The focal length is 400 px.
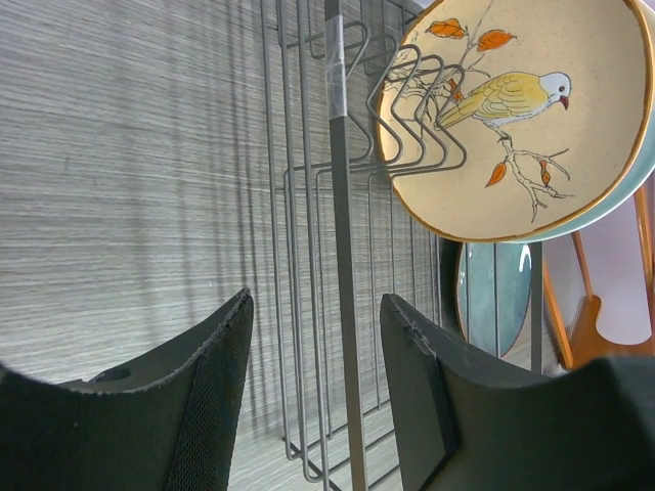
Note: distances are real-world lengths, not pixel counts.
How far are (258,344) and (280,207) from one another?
102 mm

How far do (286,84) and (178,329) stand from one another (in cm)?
19.3

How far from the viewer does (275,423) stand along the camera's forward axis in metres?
0.305

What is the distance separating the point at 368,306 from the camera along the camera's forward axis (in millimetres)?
374

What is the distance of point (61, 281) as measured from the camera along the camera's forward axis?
0.678 feet

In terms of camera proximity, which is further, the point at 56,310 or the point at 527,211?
the point at 527,211

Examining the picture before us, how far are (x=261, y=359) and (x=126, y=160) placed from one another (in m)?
0.162

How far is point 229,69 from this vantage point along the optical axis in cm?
27.0

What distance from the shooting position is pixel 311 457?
1.085 ft

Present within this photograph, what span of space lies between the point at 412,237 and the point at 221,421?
34.6 cm

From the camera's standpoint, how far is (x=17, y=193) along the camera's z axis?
193 millimetres

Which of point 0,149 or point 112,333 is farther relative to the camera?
point 112,333

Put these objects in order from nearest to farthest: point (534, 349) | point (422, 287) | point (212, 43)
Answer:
point (212, 43)
point (534, 349)
point (422, 287)

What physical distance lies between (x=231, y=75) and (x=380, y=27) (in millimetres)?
178

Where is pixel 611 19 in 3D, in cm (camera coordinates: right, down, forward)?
(17.0, -13.7, 23.8)

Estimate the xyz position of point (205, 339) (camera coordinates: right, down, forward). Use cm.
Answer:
(-2.9, 2.2, 9.5)

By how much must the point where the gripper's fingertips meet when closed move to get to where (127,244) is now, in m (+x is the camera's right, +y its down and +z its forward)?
(-0.112, -0.020, 0.079)

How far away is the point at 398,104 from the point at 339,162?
0.196m

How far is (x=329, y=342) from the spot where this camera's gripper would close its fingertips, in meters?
0.201

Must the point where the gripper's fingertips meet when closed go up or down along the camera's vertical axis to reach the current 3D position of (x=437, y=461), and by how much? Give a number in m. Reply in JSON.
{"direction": "down", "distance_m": 0.023}

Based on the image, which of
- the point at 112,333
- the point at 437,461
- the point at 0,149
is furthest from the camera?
the point at 112,333

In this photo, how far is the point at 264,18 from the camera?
287 millimetres

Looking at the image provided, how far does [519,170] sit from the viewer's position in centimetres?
29.4

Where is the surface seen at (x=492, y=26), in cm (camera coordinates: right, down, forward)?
(12.1, -16.4, 29.4)

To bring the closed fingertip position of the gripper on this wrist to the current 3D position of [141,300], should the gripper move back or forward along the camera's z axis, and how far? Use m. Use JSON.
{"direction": "forward", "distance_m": 0.085}

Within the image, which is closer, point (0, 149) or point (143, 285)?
point (0, 149)

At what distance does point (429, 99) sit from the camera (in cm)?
33.4
